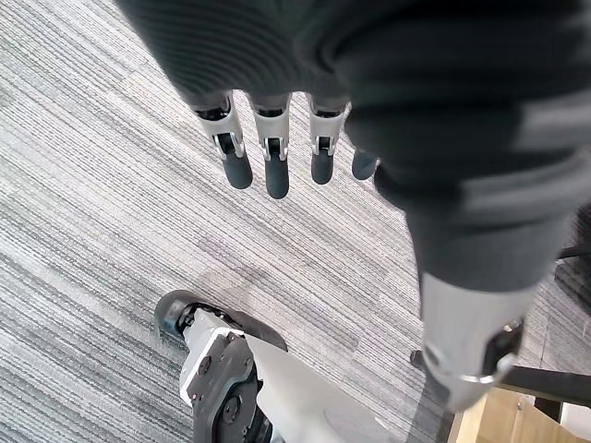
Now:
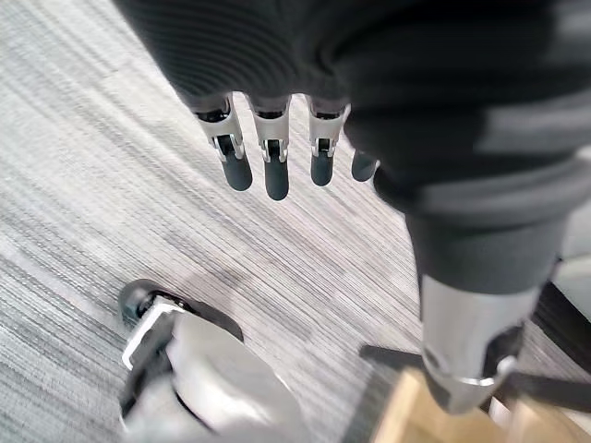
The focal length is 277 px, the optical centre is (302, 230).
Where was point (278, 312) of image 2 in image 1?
[320, 318]
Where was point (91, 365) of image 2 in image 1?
[130, 387]
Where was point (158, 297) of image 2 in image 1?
[198, 310]
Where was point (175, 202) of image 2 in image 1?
[206, 206]
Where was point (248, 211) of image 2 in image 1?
[281, 212]
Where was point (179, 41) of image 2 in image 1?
on the gripper
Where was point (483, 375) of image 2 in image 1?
on the gripper
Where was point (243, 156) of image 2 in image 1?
on the gripper
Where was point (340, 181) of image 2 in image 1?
hidden
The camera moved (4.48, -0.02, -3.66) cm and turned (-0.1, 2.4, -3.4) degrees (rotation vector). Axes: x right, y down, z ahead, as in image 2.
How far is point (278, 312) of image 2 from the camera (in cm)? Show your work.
Match in image 1: (320, 318)
Lens distortion: small
Corrected for the turn = (320, 318) rotated by (0.1, -2.4, 3.4) degrees = (303, 318)
Parallax in x = 303 - 278 = 25 px
Pixels from centre = 303 - 302 = 1 px
Depth = (focal length × move right - pixels from centre × move ahead) / parallax = (277 × 4.48 - 1 × (-3.66)) / 25 = (1240.96 - (-3.66)) / 25 = 1244.62 / 25 = 49.8 cm
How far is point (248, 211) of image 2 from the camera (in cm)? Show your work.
Match in image 1: (281, 212)
Lens distortion: small
Corrected for the turn = (281, 212) rotated by (0.1, -2.4, 3.4) degrees = (270, 210)
Parallax in x = 270 - 248 = 22 px
Pixels from centre = 270 - 302 = -32 px
Depth = (focal length × move right - pixels from centre × move ahead) / parallax = (277 × 4.48 - (-32) × (-3.66)) / 22 = (1240.96 - 117.12) / 22 = 1123.84 / 22 = 51.1 cm
